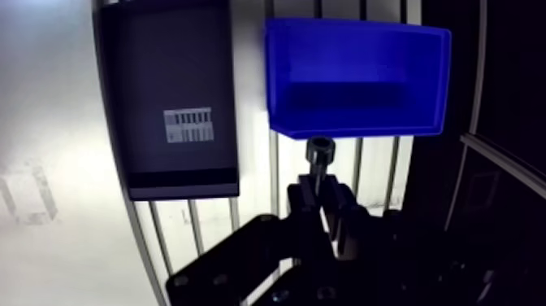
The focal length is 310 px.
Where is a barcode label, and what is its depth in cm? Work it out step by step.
Location: (188, 126)
Endpoints: (165, 127), (212, 123)
Size in pixels = √((212 − 165)² + (127 − 123)²) = 47 px
Actual size ≈ 5.1 cm
Distance from the camera = focal length × actual size ÷ size in pixels = 310 × 5.1 ÷ 47 = 33.6 cm
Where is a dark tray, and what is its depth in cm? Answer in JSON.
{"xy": [162, 64], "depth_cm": 29.4}
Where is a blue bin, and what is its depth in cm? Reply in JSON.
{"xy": [355, 120], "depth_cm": 28.9}
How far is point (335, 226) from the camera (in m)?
0.144
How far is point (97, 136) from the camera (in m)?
0.312
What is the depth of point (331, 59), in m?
0.308
